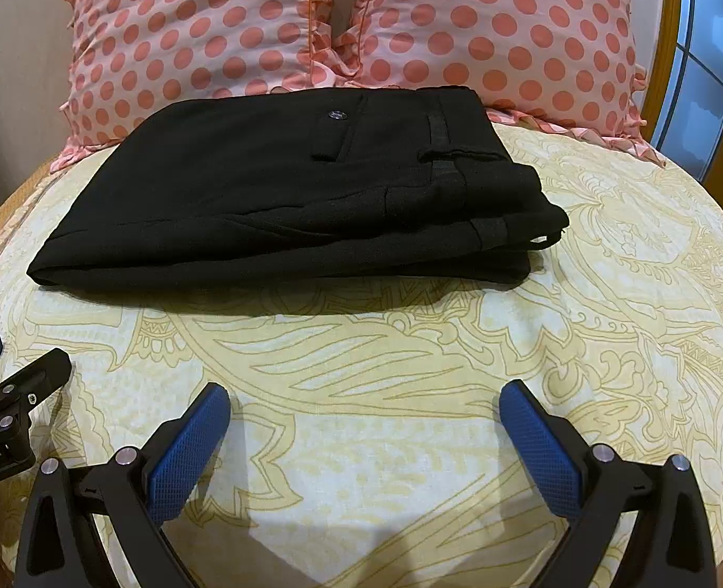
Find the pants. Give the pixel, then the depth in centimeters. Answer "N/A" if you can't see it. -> <287, 186>, 16.5 centimetres
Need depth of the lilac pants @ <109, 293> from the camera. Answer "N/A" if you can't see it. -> N/A
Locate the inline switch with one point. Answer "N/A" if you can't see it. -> N/A
